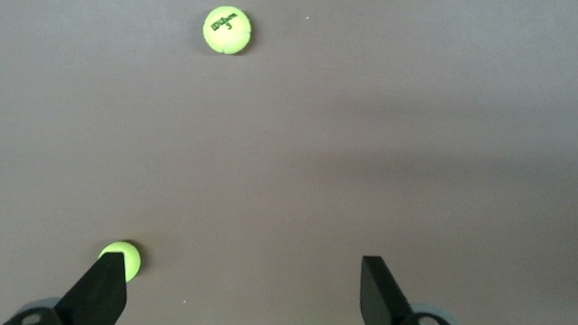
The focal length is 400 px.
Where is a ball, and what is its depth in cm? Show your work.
Location: (227, 28)
Edges: (203, 30), (250, 30)
Size in pixels = 250 - 203 = 47 px
True size ≈ 6.8 cm
Distance = focal length × true size / size in pixels = 400 × 6.8 / 47 = 57.9 cm
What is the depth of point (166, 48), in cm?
63.1
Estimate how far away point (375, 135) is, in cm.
65.3
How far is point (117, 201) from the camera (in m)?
0.679
